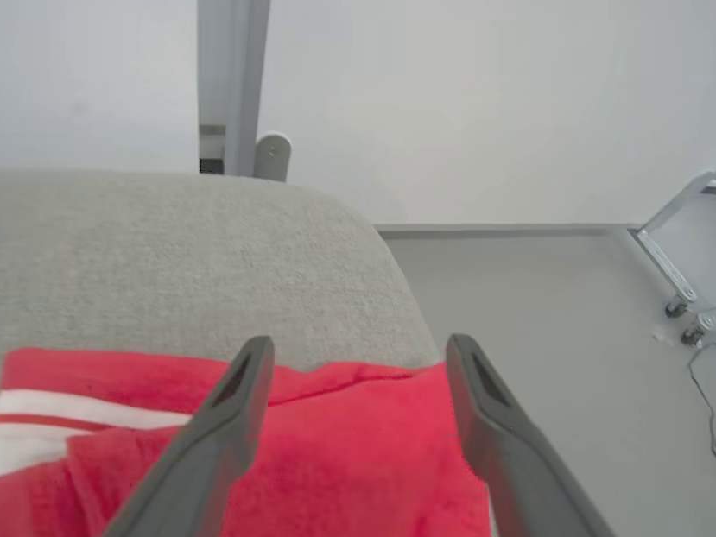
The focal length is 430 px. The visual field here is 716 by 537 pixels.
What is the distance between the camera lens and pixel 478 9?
0.503 metres

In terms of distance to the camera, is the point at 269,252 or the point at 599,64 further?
the point at 599,64

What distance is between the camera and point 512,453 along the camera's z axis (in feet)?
0.252

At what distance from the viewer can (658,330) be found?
0.992 metres

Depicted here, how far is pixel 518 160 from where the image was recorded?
0.702m

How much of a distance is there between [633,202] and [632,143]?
0.647 feet

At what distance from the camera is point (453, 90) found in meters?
0.569

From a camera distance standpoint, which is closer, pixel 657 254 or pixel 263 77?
pixel 263 77

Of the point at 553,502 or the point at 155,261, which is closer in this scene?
the point at 553,502

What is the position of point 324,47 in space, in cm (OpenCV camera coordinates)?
(-3.6, -23.2, 47.1)

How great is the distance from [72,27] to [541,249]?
96.5cm

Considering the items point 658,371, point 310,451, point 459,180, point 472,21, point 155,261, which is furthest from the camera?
point 658,371

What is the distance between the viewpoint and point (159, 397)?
0.184 m

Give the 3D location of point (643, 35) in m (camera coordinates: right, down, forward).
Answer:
(0.385, -0.315, 0.602)

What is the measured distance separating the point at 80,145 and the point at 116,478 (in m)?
0.357

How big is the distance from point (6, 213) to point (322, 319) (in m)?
0.210

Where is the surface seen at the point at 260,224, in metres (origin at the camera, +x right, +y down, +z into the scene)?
(-0.069, -0.031, 0.305)

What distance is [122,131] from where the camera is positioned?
0.400 m

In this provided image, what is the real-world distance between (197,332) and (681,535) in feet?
2.850

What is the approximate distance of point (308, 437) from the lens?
176 millimetres

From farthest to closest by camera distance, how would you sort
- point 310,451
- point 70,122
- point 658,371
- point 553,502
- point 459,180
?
point 658,371 > point 459,180 > point 70,122 > point 310,451 > point 553,502

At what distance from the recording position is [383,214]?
27.10 inches

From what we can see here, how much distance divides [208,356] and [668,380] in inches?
40.19
